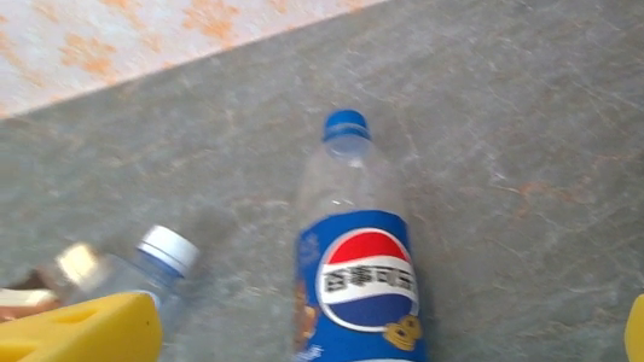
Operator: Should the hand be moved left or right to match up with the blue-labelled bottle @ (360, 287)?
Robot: left
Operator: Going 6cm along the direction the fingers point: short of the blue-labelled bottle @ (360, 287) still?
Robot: yes
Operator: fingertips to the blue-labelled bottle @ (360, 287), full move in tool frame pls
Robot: left 1.5cm / down 8.3cm / forward 9.6cm
